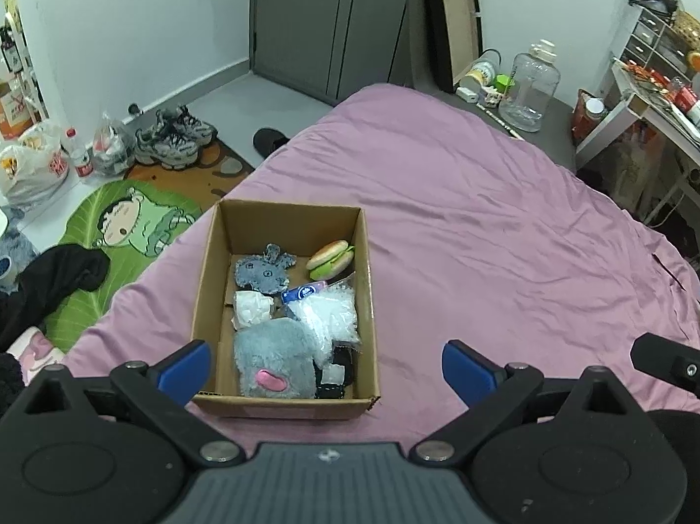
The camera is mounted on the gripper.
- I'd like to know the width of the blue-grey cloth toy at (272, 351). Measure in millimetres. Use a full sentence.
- To grasp the blue-grey cloth toy at (272, 351), the gripper must open about 64 millimetres.
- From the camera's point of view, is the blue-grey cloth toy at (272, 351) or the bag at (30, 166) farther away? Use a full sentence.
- Between the bag at (30, 166) and the blue-grey cloth toy at (272, 351), the more distant from the lens is the bag.
